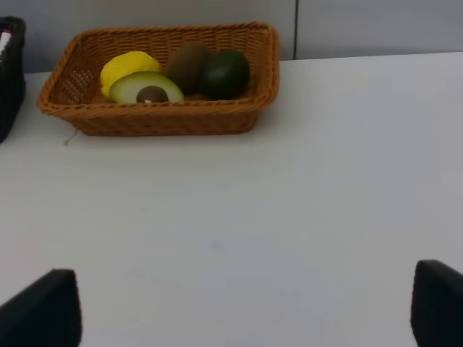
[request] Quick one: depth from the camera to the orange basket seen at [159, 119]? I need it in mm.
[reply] About 526 millimeters from the camera.
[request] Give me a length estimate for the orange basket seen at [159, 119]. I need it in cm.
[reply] Maybe 28.8 centimeters.
